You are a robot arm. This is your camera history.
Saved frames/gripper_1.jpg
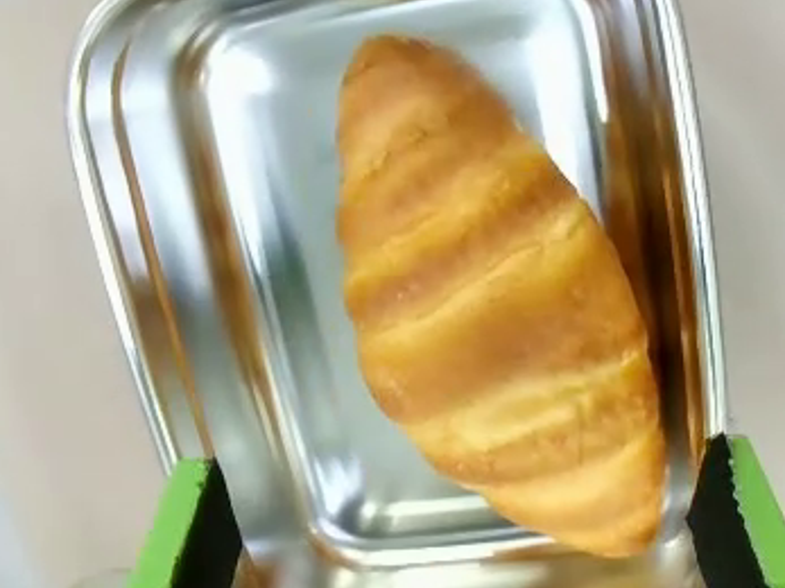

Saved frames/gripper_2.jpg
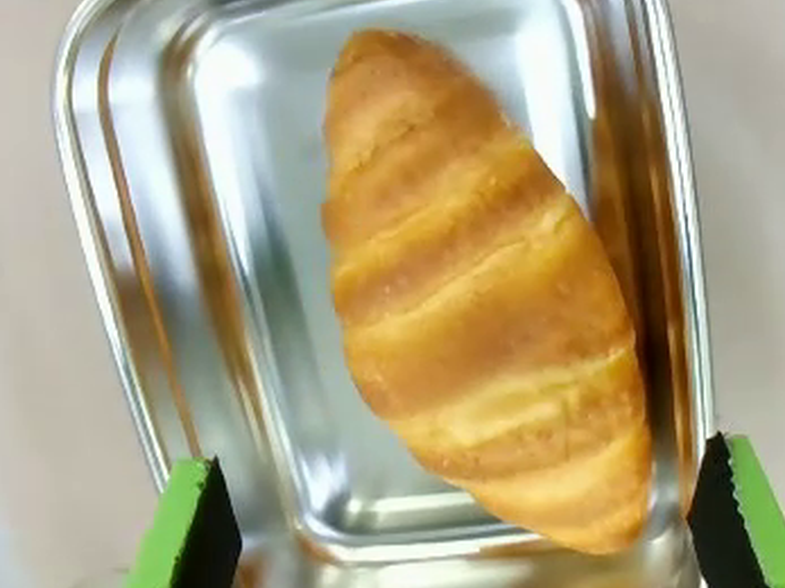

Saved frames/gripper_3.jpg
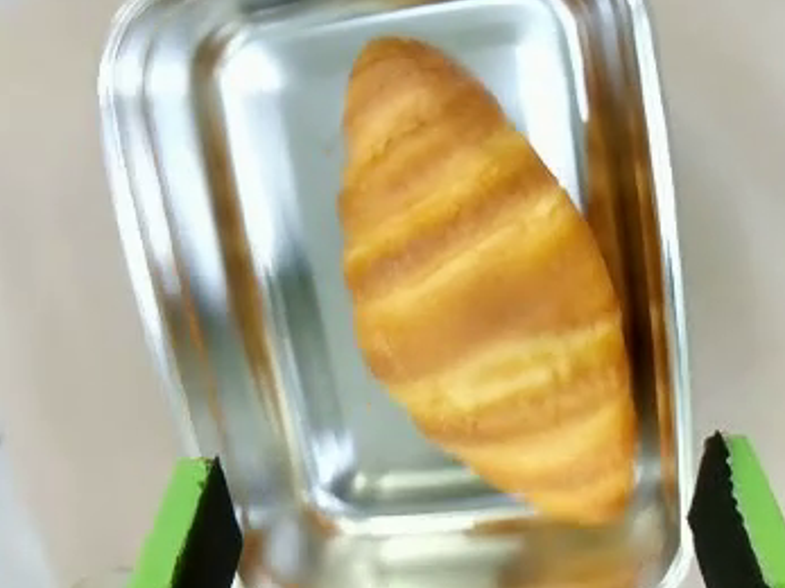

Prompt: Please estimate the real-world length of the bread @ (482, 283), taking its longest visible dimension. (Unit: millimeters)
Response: 115mm

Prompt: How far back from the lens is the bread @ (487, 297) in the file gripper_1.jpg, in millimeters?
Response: 174mm

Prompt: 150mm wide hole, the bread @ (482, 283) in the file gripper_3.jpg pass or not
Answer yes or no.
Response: yes

